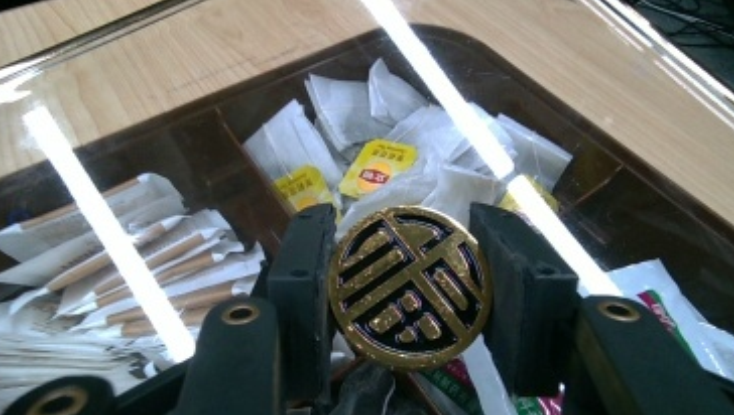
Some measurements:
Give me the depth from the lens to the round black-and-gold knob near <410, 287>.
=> 8.7 centimetres.
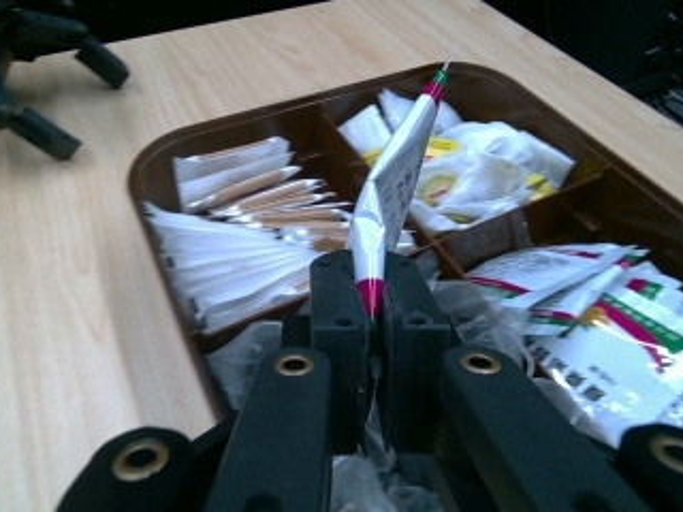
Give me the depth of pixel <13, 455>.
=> 20.4 centimetres.
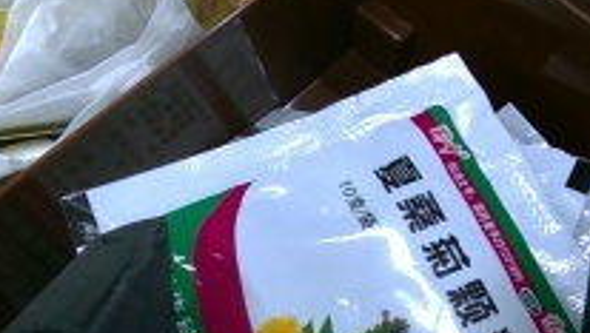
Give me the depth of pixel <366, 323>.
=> 9.7 centimetres.
